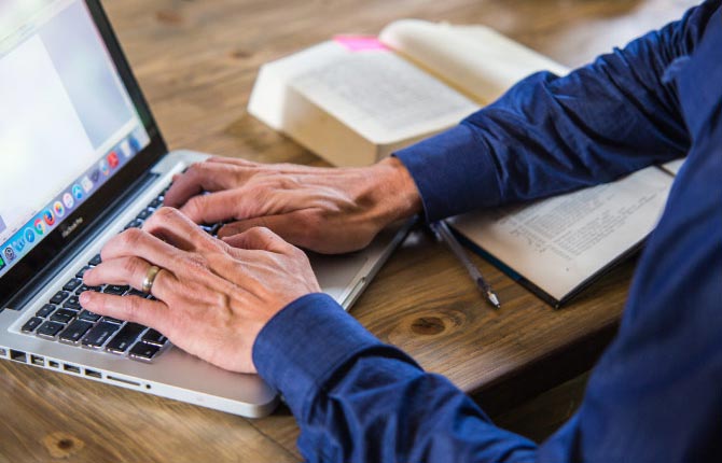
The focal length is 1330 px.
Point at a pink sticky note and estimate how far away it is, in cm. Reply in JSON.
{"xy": [359, 42], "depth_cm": 159.4}
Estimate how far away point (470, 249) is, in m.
1.289
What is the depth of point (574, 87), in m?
1.368
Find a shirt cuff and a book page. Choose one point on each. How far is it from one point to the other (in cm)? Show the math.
Shirt cuff: pixel (309, 347), depth: about 106.7 cm
Book page: pixel (570, 229), depth: about 127.7 cm
Difference in the image plane: about 26.0 cm
Depth difference = 127.7 - 106.7 = 21.0 cm
Distance = sqrt(difference in the image plane^2 + depth difference^2) = sqrt(26.0^2 + 21.0^2) = 33.4 cm
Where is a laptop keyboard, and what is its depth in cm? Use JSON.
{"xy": [93, 324], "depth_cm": 114.8}
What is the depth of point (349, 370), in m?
1.059
